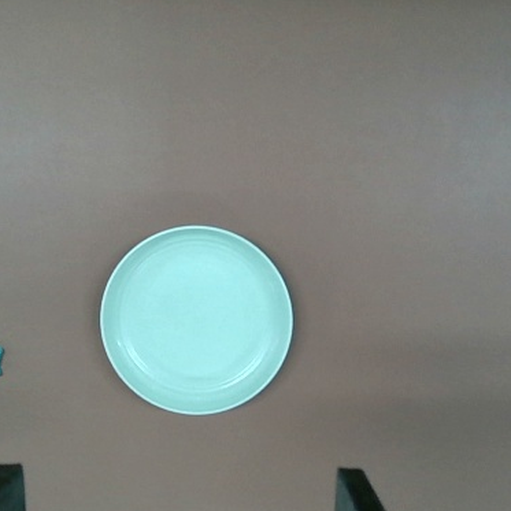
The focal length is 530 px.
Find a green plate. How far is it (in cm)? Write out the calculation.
Location: (196, 319)
Opposite edges: (100, 320), (293, 320)
Size in the image = 293 − 100 = 193 px
True size ≈ 20.1 cm
Distance = focal length × true size ÷ size in the image = 530 × 20.1 ÷ 193 = 55.2 cm
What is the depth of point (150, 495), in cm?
60.2
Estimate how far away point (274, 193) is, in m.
0.56
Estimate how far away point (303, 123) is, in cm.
54.7
